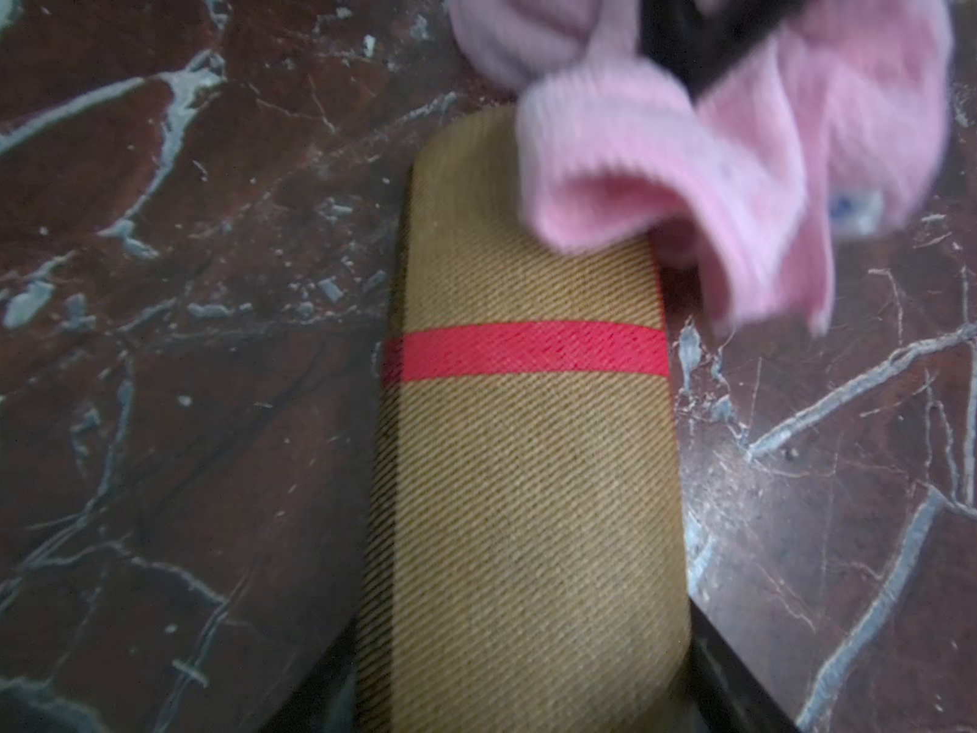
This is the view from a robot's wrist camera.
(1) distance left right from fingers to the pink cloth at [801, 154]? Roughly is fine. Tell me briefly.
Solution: Should be 6 cm to the right.
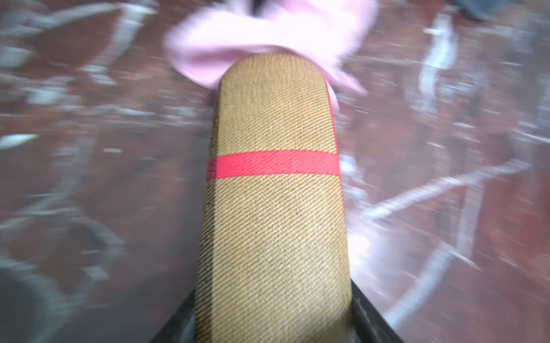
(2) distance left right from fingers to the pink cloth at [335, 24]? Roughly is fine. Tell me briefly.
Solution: Should be 5 cm to the right.
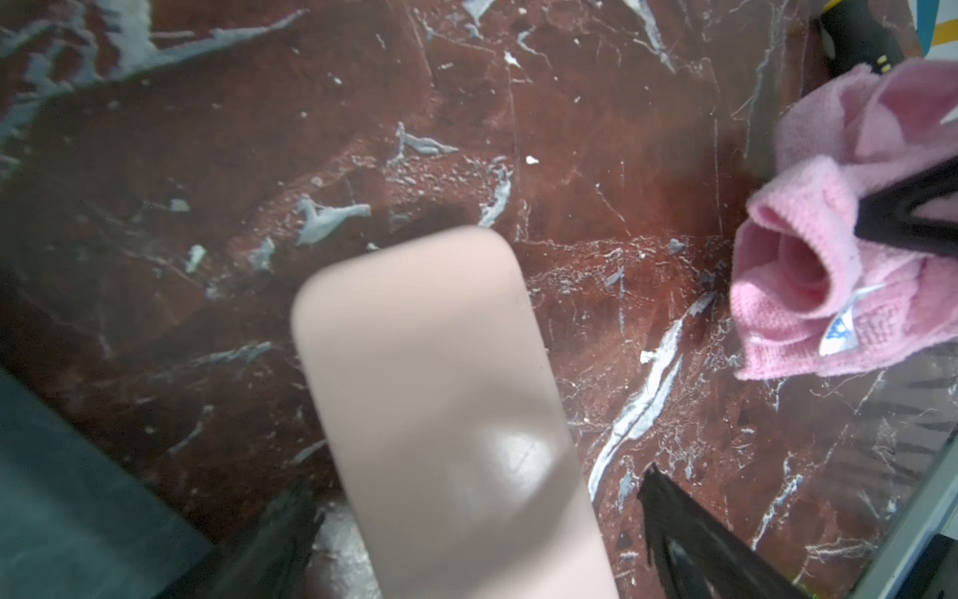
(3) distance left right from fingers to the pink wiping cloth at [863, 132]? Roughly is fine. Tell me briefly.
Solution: Should be 16 cm to the right.
